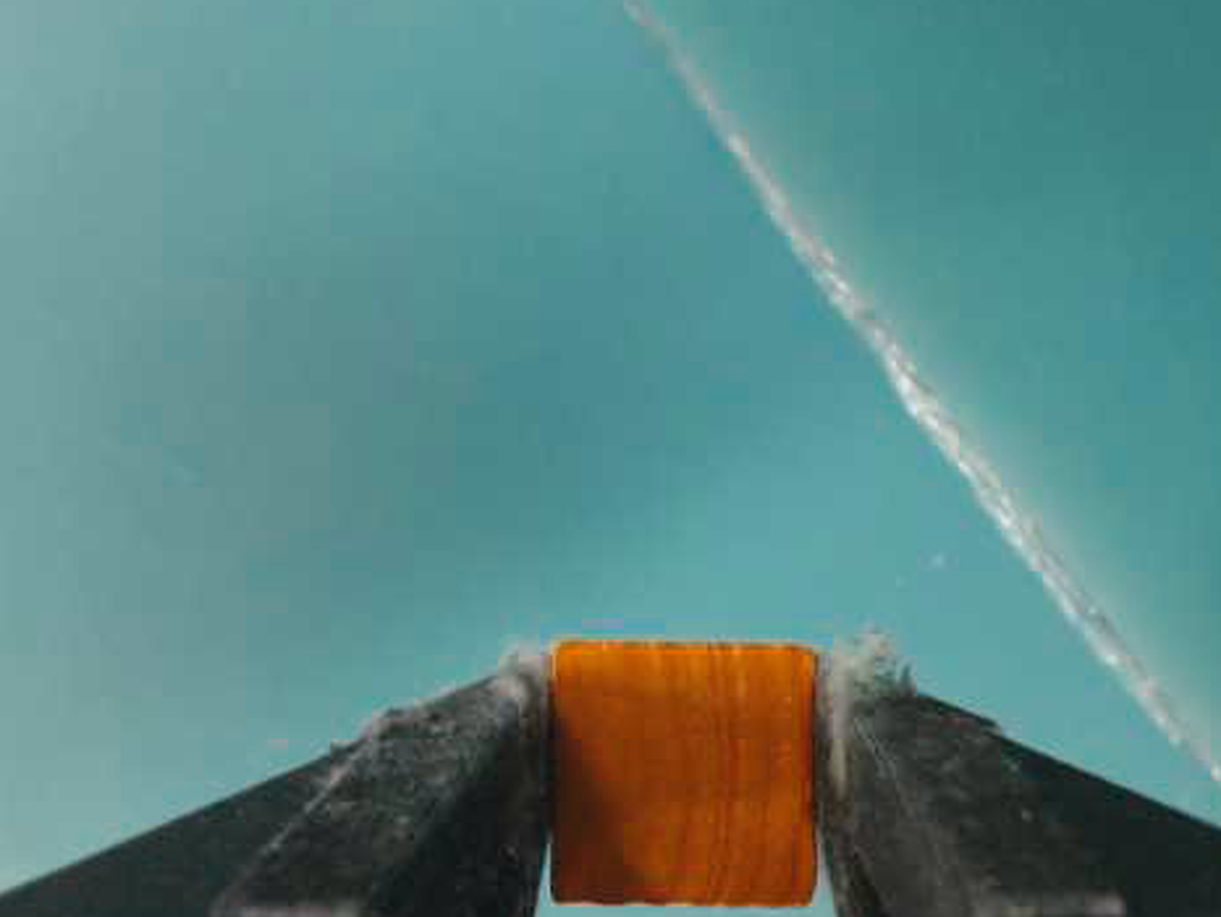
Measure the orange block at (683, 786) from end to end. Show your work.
Physical span: about 2.2 cm
Edge pixels: (683, 643), (683, 905)
Span in the image = 905 - 643 = 262 px
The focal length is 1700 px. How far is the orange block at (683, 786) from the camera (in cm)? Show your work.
Distance from the camera = focal length * physical span / span in the image = 1700 * 2.2 / 262 = 14.3 cm
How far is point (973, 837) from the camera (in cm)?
10.4
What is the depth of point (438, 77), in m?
0.328
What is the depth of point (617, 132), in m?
0.325
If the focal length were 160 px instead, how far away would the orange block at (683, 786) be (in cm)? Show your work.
Distance from the camera = focal length * physical span / span in the image = 160 * 2.2 / 262 = 1.3 cm
